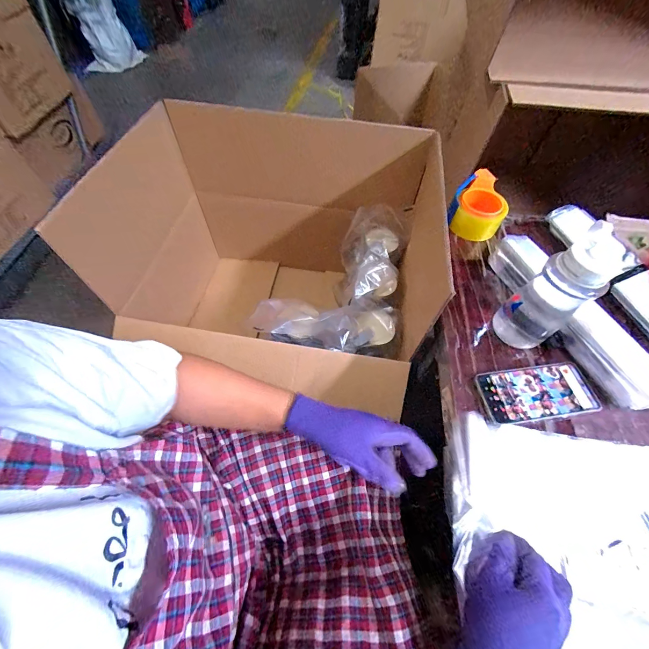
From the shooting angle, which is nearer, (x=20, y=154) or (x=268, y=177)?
(x=268, y=177)

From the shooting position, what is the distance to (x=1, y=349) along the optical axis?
7.45 inches

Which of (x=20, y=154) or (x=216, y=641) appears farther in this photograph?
(x=20, y=154)

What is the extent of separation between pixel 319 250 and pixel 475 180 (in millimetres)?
552

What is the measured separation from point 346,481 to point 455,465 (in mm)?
161

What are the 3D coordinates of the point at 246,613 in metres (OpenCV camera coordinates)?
(-0.094, 0.348, 0.372)

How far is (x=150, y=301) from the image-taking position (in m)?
1.039

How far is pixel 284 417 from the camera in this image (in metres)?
0.372

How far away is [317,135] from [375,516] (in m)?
0.839

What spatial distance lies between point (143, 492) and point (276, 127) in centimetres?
81.0

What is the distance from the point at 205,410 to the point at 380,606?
319 millimetres

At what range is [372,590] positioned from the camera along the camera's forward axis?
0.380 m

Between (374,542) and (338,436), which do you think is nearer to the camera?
(338,436)

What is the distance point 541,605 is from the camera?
0.902 ft

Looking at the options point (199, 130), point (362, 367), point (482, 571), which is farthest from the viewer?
point (199, 130)

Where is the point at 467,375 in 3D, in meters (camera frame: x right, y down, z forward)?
(0.219, 0.079, 0.476)

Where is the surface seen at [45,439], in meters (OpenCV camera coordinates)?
(-0.177, 0.073, 0.196)

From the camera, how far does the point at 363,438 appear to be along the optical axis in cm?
36.6

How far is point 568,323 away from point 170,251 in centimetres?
106.5

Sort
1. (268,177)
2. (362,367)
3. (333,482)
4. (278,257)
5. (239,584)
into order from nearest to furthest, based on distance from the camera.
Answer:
(239,584) < (333,482) < (362,367) < (268,177) < (278,257)

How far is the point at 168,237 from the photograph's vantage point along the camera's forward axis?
101.1 centimetres

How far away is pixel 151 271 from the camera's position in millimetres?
1015

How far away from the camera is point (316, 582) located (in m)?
0.414
